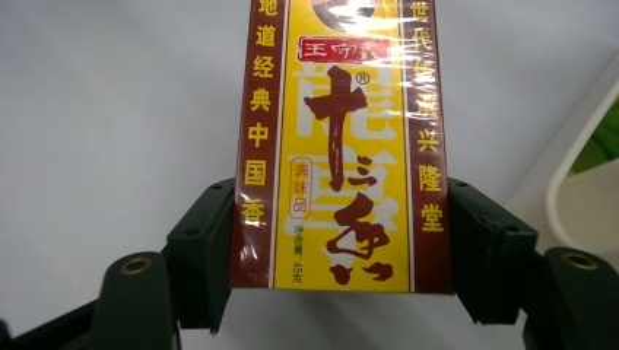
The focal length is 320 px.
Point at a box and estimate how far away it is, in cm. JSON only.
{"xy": [342, 229], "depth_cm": 7.5}
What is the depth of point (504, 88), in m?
0.204
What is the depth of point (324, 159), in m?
0.079
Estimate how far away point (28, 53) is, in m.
0.175
